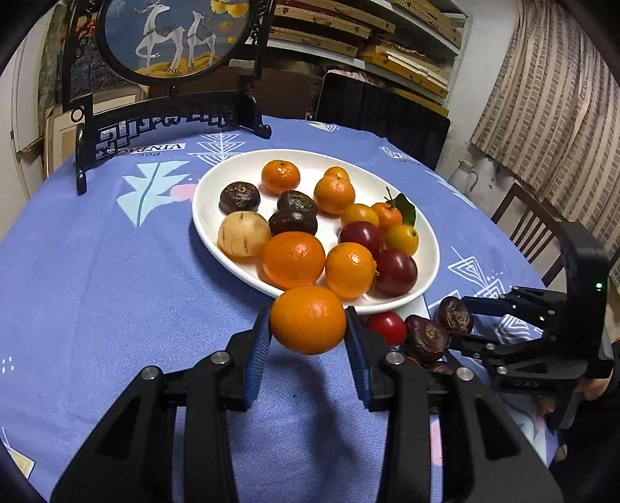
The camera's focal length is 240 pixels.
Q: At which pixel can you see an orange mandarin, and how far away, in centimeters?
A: (x=308, y=319), 10.1 centimeters
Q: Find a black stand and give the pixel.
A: (x=171, y=116)
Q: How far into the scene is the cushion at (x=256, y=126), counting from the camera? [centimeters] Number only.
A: not in view
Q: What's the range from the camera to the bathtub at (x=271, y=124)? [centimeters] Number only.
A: no bathtub in this image
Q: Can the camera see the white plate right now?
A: yes
